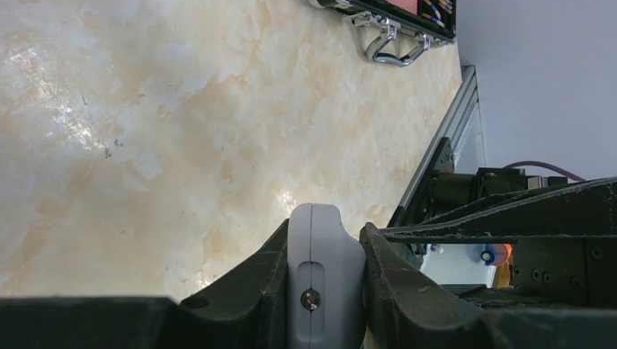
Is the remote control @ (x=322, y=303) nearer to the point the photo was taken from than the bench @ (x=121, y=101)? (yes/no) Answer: yes
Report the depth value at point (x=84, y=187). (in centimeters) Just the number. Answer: 18.6
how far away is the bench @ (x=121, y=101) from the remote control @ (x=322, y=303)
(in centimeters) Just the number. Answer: 15.7
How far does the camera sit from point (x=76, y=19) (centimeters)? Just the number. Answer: 18.0
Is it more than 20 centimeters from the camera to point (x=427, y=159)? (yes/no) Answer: yes
